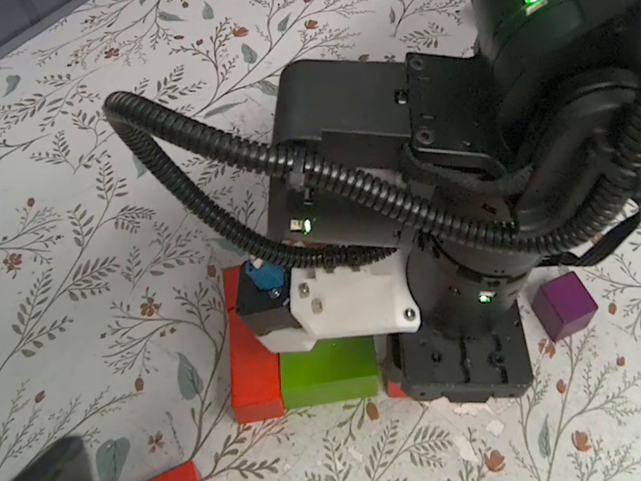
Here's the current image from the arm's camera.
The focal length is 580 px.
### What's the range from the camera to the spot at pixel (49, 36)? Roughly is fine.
60 cm.

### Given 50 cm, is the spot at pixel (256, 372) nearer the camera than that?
Yep.

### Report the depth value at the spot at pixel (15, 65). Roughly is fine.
58 cm.

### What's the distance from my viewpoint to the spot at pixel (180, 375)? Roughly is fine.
42 cm.

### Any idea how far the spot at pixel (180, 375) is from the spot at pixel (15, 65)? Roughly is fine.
36 cm.

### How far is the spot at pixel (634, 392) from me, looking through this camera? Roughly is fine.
39 cm.

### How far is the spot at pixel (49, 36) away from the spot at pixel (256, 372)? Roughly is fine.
42 cm.

